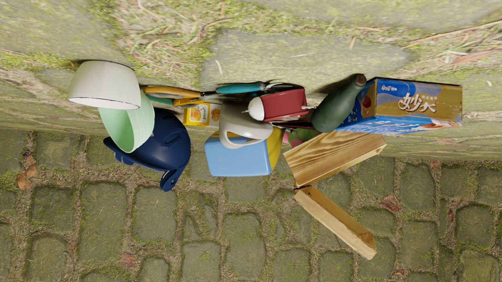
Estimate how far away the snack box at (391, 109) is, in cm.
67.7
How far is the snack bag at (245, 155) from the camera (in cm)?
92.0
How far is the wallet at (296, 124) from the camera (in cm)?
90.6
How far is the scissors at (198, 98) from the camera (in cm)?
78.9
